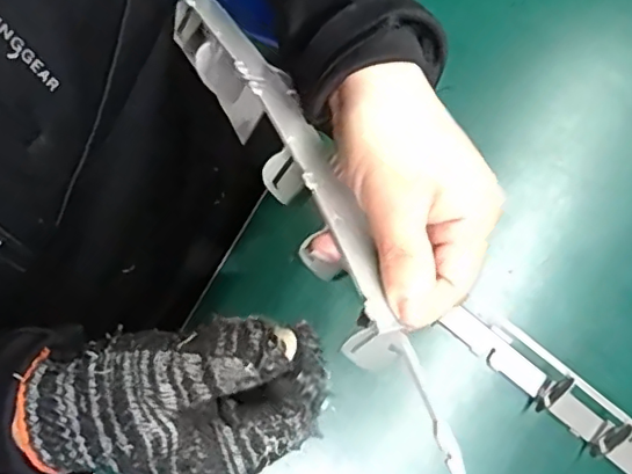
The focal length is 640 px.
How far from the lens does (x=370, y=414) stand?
0.47 metres

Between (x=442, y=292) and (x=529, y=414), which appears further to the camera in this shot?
(x=529, y=414)

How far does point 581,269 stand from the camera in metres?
0.49

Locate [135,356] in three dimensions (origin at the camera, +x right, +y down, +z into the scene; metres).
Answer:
(-0.069, 0.045, 0.247)

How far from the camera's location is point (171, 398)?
240mm

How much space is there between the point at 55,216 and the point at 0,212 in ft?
0.10

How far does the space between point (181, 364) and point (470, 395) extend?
29.0cm

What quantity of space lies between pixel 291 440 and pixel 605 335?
0.32m

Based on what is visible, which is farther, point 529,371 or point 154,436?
point 529,371

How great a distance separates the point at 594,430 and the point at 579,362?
0.05 meters

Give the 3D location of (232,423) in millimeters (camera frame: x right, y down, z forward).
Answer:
(-32, 71, 248)

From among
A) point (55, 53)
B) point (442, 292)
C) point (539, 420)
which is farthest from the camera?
point (539, 420)

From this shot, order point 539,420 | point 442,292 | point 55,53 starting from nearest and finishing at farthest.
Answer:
point 55,53 → point 442,292 → point 539,420

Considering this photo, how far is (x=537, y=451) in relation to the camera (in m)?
0.46

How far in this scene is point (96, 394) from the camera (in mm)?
248

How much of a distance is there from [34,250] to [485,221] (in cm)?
19.1

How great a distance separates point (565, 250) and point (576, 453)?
147 millimetres

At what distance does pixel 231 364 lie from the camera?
235 mm

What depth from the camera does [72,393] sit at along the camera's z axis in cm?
25.5

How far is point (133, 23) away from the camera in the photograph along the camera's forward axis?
267mm

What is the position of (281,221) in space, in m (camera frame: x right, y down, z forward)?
(-0.026, -0.011, 0.485)

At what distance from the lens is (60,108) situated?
244 mm

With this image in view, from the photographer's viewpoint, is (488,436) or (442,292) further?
(488,436)
